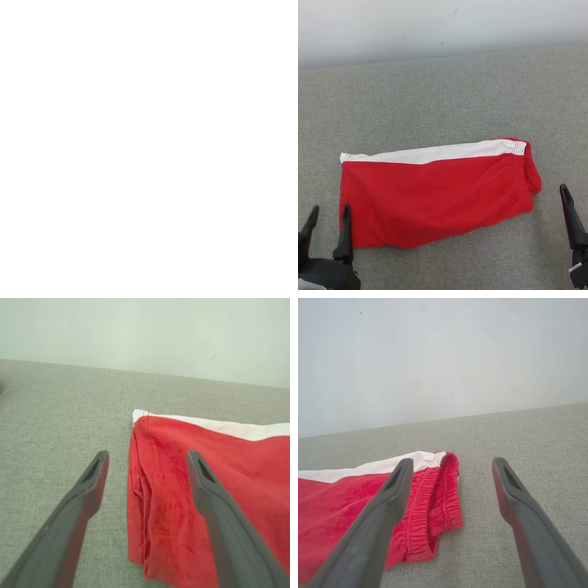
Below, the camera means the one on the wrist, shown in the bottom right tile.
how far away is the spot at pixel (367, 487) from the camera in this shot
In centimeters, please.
24.4 centimeters
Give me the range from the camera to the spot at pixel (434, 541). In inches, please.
7.2 inches
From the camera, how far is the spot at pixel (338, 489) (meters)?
0.258 meters
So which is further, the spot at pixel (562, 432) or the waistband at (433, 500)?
The spot at pixel (562, 432)
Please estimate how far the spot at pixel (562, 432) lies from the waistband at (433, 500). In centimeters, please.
23.0 centimeters
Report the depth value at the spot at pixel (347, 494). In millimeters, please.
249 millimeters
